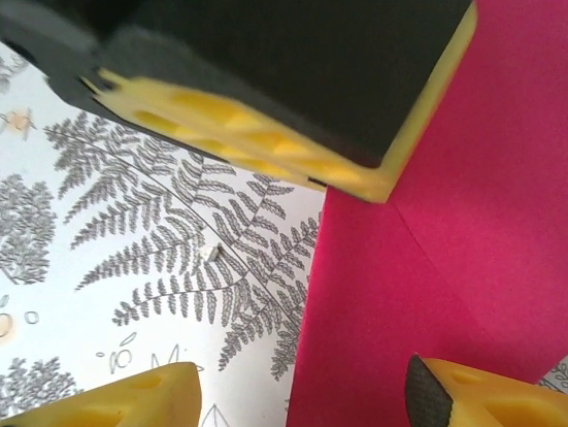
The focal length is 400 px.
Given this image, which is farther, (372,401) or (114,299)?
(114,299)

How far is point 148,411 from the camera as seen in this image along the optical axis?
0.221 ft

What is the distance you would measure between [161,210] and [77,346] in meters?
0.058

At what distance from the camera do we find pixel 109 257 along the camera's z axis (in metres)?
0.159

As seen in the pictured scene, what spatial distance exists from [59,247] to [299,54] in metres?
0.159

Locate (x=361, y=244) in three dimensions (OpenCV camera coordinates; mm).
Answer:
(25, 10, 131)

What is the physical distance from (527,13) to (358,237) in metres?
0.099

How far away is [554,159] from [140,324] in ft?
0.496

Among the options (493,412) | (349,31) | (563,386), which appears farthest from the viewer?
(563,386)

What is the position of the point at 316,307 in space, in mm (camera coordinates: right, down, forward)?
(11, 30, 127)

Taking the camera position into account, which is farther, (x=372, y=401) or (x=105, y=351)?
(x=105, y=351)

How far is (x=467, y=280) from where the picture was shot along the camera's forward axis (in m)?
0.122

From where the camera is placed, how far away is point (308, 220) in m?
0.144

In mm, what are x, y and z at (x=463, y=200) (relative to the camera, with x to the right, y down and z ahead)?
(58, -4, 129)

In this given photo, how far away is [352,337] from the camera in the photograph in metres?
0.123

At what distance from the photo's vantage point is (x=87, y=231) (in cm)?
16.7

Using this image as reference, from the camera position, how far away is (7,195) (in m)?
0.185

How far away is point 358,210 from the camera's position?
5.28 inches

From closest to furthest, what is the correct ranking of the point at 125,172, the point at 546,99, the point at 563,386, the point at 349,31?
the point at 349,31
the point at 563,386
the point at 546,99
the point at 125,172

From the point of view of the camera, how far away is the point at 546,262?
0.117m

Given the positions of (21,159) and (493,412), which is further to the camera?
(21,159)

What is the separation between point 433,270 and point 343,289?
2.9cm
